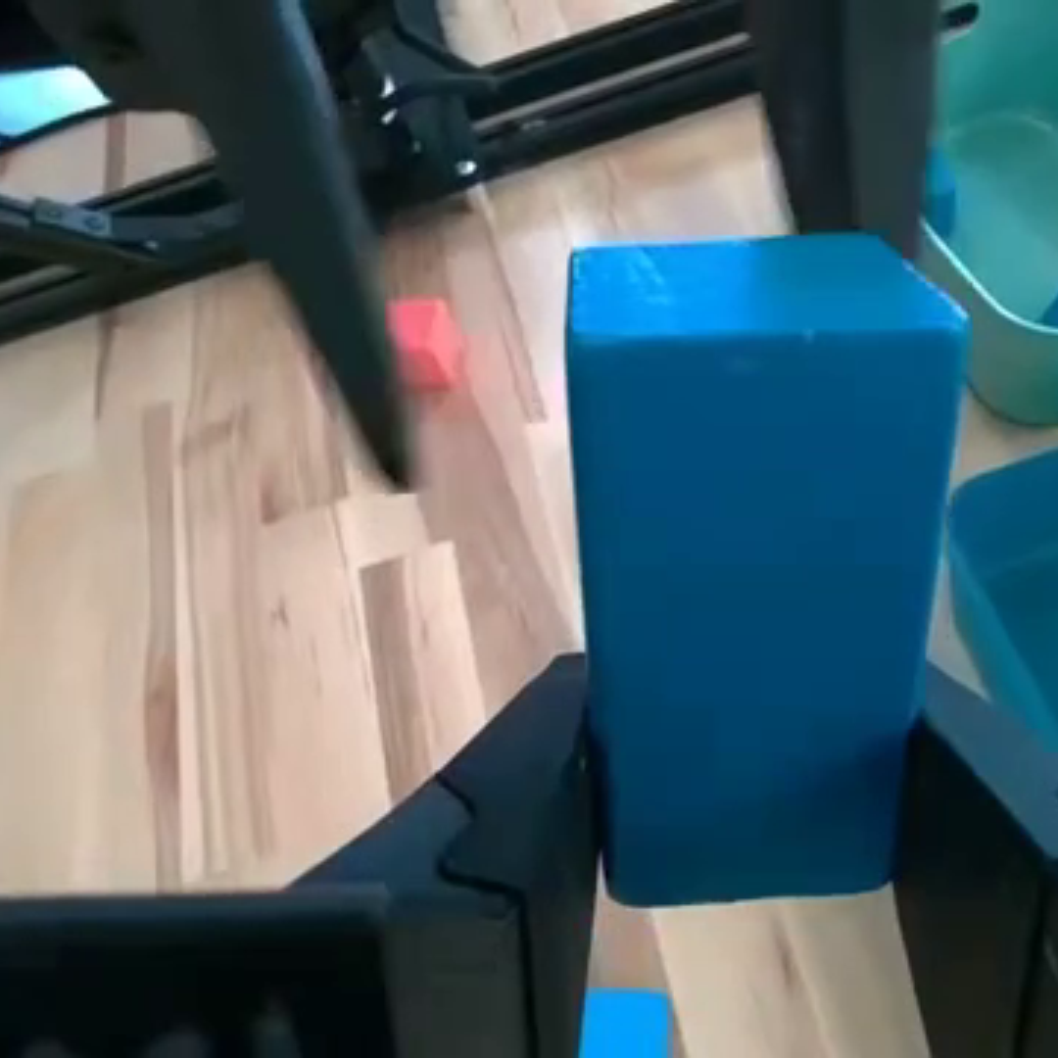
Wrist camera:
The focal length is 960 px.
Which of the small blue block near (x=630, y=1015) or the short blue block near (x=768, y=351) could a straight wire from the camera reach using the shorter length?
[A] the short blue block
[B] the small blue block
[A]

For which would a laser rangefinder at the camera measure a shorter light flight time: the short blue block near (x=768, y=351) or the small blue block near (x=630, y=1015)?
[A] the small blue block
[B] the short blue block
[B]

